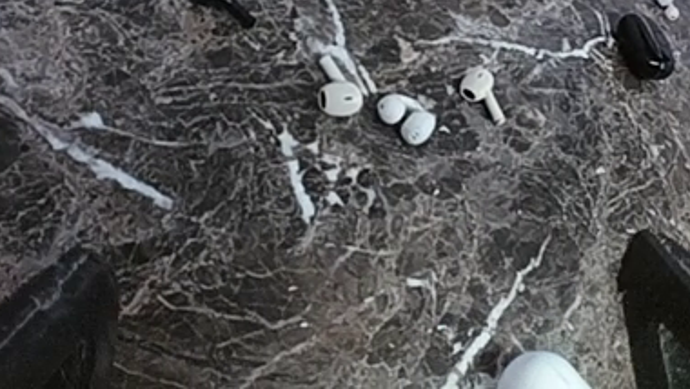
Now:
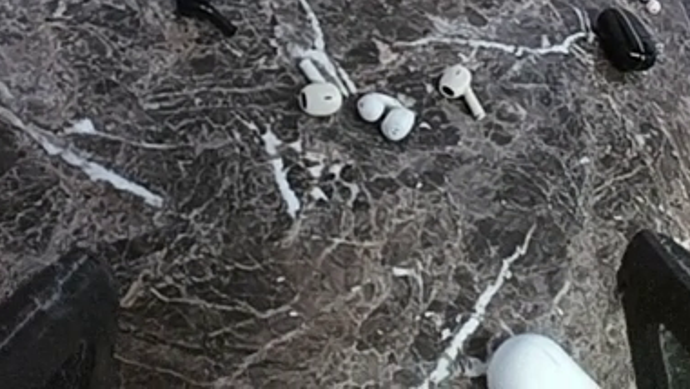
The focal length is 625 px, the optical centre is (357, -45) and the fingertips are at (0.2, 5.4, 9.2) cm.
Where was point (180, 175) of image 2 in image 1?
[192, 175]
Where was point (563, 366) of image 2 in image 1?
[573, 384]
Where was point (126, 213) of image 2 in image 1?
[133, 215]
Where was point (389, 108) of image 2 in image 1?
[410, 110]
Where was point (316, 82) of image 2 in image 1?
[337, 81]
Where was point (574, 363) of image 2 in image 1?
[582, 381]
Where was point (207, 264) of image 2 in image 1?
[217, 271]
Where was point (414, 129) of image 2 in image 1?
[434, 133]
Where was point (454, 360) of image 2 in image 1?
[464, 375]
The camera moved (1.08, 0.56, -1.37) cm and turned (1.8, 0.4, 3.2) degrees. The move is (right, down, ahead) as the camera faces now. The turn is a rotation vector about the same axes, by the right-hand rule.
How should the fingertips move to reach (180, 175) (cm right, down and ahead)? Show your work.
Same point in image 1: (192, 175)
Lens distortion: large, but it has little effect on this depth
Corrected for the turn = (192, 175) rotated by (-1.8, -0.4, -3.2) degrees = (199, 207)
Parallax in y = 207 − 175 = 32 px
Pixels from centre = 207 − (-45) = 252 px
Depth = (focal length × move down − pixels from centre × move ahead) ÷ parallax = (625 × 0.56 − 252 × (-1.37)) ÷ 32 = (350 − (-345.24)) ÷ 32 = 695.24 ÷ 32 = 21.7 cm
Right of the camera ≈ -6.6 cm
Down from the camera ≈ 8.2 cm
From the fingertips = (right, down, depth) − fingertips = (-6.6, 8.2, 21.7) − (0.2, 5.4, 9.2) = (-6.8, 2.8, 12.5) cm
Would closing now pinch that exact spot? no
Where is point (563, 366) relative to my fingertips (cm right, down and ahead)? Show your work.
Same point in image 1: (573, 384)
Lens distortion: too large to triangulate
Depth ≈ 21.0 cm
Right of the camera ≈ 8.5 cm
Down from the camera ≈ 17.0 cm
From the fingertips = (right, down, depth) − fingertips = (8.5, 17.0, 21.0) − (0.2, 5.4, 9.2) = (8.3, 11.6, 11.8) cm
Would closing now pinch that exact spot? no
